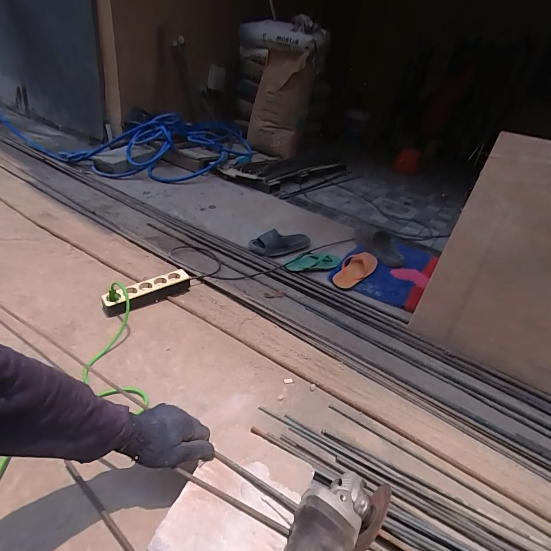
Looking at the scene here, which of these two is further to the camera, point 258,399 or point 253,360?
point 253,360

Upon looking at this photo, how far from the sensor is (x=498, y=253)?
0.907 metres

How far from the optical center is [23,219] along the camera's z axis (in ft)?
4.521

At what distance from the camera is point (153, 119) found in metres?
2.042

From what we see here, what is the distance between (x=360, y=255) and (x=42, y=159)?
2229mm

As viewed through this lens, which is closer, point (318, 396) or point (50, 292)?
point (318, 396)

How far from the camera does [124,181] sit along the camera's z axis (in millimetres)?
1902

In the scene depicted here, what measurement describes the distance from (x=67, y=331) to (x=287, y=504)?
0.706 metres

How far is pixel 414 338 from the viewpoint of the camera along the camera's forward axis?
98.5 cm

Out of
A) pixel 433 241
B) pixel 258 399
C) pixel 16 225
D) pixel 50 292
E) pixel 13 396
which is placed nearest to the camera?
pixel 13 396

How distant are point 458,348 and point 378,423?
1.373 feet

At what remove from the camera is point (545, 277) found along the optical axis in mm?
861

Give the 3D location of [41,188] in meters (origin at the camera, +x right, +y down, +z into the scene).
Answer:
(-1.251, -0.465, 1.683)

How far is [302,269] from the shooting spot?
1.214 m

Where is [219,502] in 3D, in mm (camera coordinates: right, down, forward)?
(-81, 327, 453)

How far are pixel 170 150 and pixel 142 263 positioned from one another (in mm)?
1181

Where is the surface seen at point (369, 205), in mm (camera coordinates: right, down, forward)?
(567, -421, 1902)

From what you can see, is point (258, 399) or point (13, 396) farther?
point (258, 399)

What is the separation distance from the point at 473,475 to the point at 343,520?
44.2cm

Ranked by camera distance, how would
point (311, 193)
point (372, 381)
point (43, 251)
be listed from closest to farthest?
point (372, 381) → point (43, 251) → point (311, 193)

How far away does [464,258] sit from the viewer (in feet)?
3.088

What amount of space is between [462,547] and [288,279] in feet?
2.671

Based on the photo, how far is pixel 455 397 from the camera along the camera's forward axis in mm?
811
